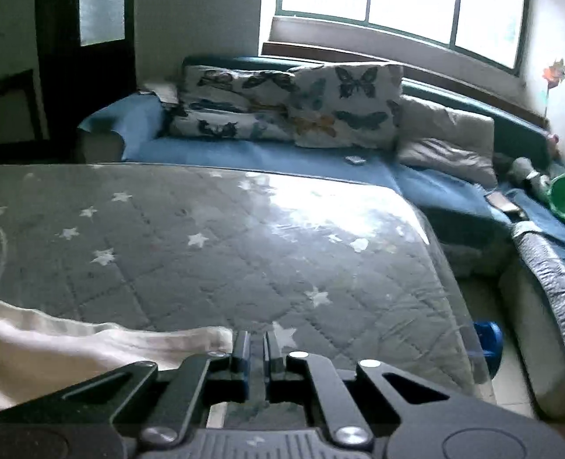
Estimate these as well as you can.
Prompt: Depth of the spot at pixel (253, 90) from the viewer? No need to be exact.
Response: approx. 1.6 meters

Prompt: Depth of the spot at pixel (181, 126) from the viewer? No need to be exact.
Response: approx. 1.5 meters

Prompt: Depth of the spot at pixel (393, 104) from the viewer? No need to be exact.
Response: approx. 1.6 meters

